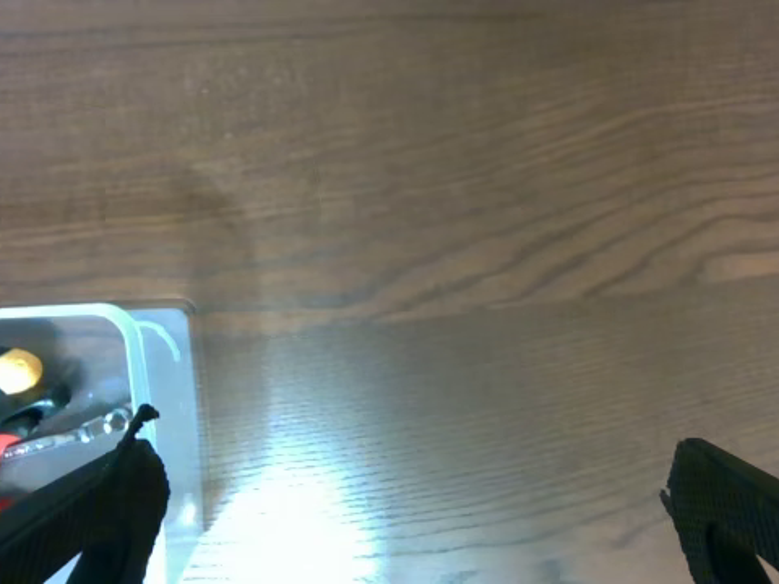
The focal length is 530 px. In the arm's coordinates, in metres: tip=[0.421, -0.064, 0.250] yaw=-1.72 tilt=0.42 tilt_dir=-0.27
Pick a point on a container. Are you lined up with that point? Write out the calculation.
Container: at (116, 351)
Where the gripper would land: (394, 337)
Error right in the picture ≈ -0.186 m
Error up in the picture ≈ -0.010 m
Picture right, in the arm's axes = (cos(yaw), sin(yaw)) = (cos(-1.72), sin(-1.72)) = (-0.149, -0.989)
Picture up, in the arm's axes = (-sin(yaw), cos(yaw)) = (0.989, -0.149)
Move = error right × picture right + error up × picture up = -0.186 × (-0.149, -0.989) + (-0.010) × (0.989, -0.149) = (0.018, 0.185) m
New position = tip + move = (0.421, -0.064) + (0.018, 0.185) = (0.439, 0.121) m
Distance to move = √(0.018² + 0.185²) = 0.186 m
Lined up (within 0.02 m)? 0.186 ≥ 0.02, so no
